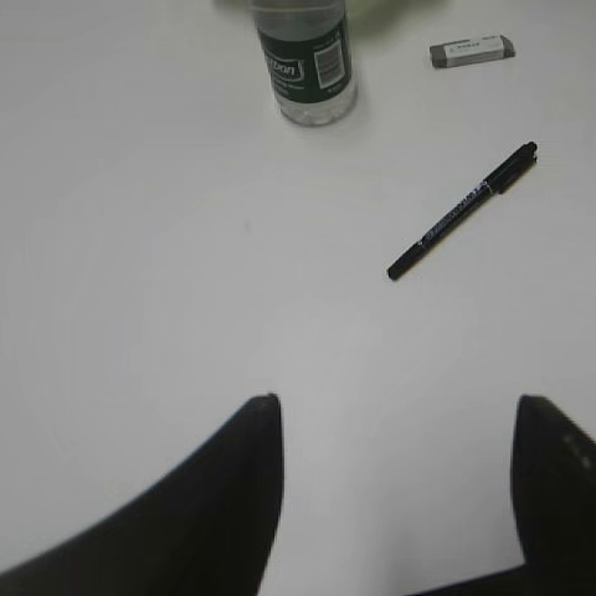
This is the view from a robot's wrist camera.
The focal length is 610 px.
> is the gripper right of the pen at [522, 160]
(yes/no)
No.
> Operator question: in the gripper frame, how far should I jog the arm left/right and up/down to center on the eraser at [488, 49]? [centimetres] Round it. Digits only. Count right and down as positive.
(+7, -7)
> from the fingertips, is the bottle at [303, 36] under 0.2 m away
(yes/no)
No.
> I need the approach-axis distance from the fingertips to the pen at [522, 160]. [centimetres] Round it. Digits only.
31
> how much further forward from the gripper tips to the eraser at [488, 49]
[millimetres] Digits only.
386
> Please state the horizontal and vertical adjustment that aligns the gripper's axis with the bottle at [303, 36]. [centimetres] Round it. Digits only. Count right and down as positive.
(-5, -8)
